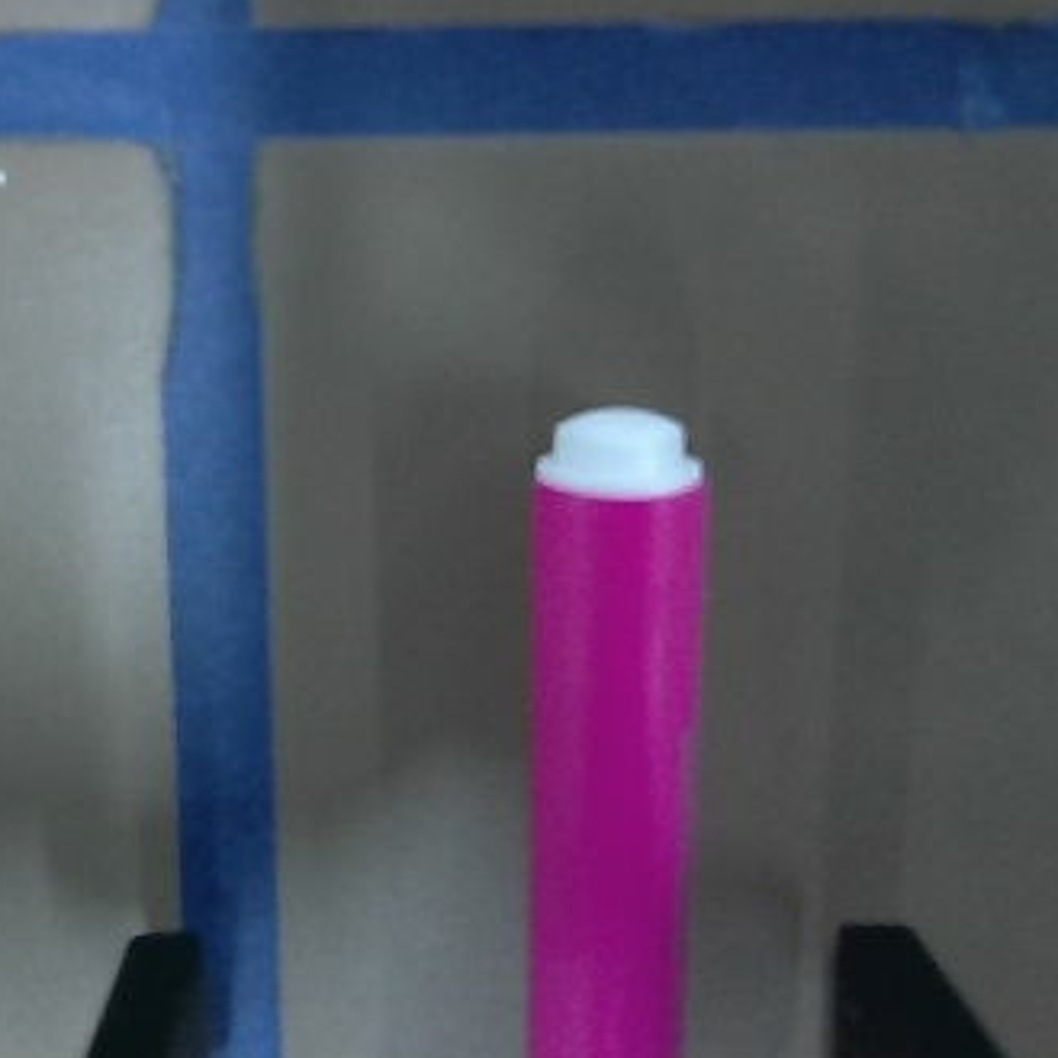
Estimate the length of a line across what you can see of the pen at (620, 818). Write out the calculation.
True size ≈ 1.5 cm
Edge pixels: (533, 818), (690, 819)
Size in the image = √((690 − 533)² + (819 − 818)²) = 157 px
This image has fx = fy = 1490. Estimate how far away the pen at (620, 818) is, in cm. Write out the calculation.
Distance from the camera = focal length × true size / size in the image = 1490 × 1.5 / 157 = 14.2 cm
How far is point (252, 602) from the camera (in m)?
0.15
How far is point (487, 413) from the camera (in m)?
0.14
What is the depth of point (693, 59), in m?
0.14
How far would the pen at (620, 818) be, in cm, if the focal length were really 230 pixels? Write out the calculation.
Distance from the camera = focal length × true size / size in the image = 230 × 1.5 / 157 = 2.2 cm
